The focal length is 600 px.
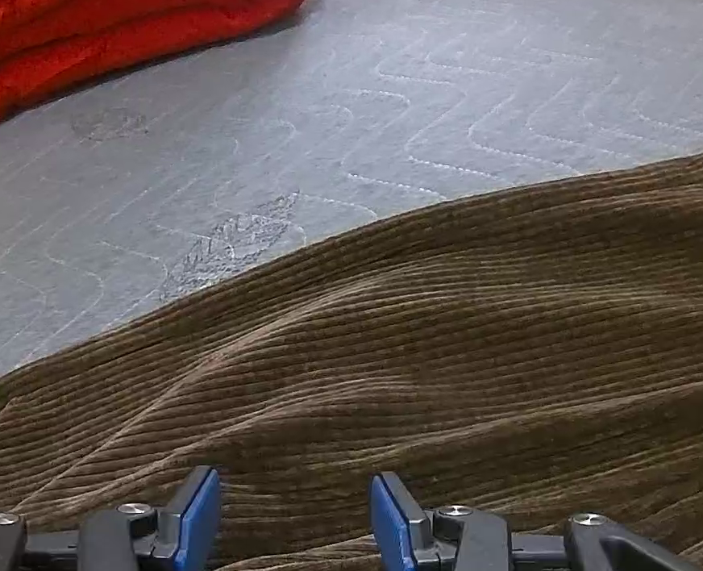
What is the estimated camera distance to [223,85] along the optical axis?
24.63 inches

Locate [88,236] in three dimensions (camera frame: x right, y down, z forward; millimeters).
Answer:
(-228, -46, 493)

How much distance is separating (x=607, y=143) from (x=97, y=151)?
0.494 metres

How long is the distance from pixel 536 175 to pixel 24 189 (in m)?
0.509

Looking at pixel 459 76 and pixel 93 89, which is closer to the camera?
pixel 459 76

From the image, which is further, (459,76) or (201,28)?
(201,28)

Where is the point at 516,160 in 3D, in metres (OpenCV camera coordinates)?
(0.127, -0.097, 0.449)

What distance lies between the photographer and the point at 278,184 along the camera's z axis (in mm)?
482

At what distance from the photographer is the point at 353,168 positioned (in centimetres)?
47.8

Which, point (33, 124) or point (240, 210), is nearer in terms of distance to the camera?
point (240, 210)

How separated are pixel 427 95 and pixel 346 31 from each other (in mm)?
187

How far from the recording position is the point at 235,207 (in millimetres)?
474

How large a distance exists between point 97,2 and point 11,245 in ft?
1.072

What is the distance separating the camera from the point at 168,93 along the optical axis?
0.643 m

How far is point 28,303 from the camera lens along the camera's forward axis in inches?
17.68

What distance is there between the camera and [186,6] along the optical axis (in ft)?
2.202

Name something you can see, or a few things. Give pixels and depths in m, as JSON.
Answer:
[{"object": "grey quilted mattress", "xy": [463, 42], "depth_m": 0.593}]

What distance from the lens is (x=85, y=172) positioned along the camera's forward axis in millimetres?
567
